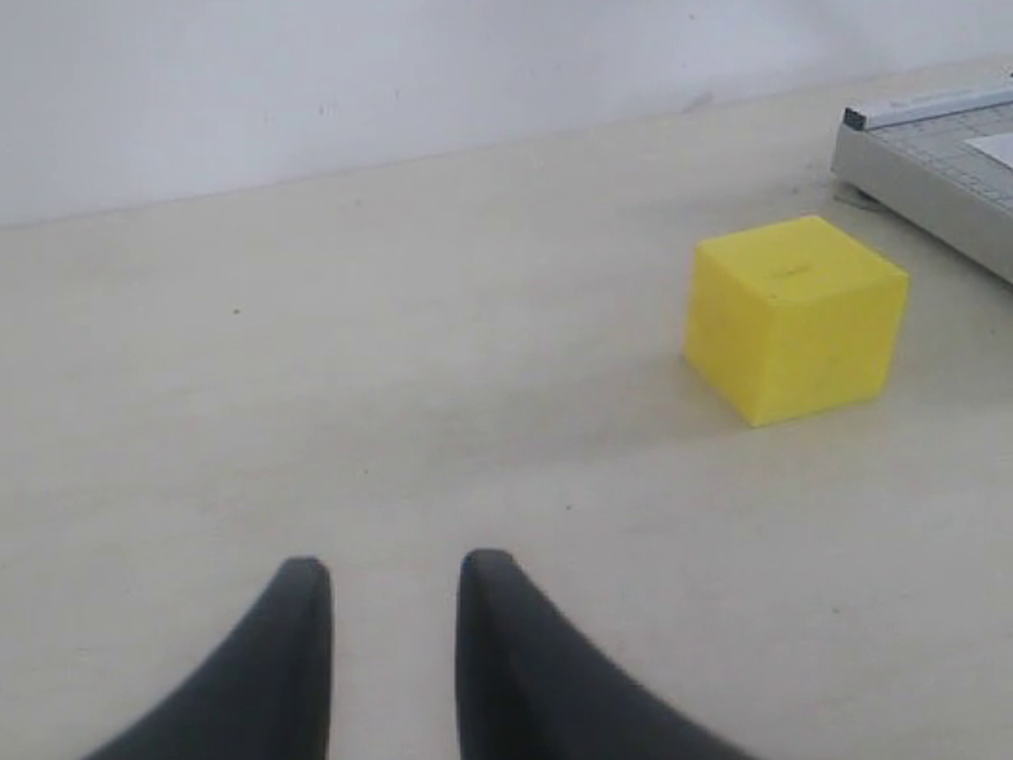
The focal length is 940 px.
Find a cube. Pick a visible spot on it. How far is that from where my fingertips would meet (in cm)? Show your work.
Where the fingertips would meet: at (408, 658), depth ≈ 12.0 cm
Cube: at (794, 320), depth ≈ 37.8 cm
Ahead = object depth - fingertip depth = 37.8 - 12.0 = 25.8 cm
Right of the fingertips ≈ 15.6 cm
Down from the fingertips ≈ -6.6 cm
Straight-line distance = √(ahead² + right² + down²) = √(25.8² + 15.6² + (-6.6)²) = 30.9 cm
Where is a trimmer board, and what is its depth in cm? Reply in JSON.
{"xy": [938, 160], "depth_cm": 51.2}
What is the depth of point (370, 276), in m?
0.54
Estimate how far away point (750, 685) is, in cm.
30.0
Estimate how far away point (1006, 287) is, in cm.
47.0
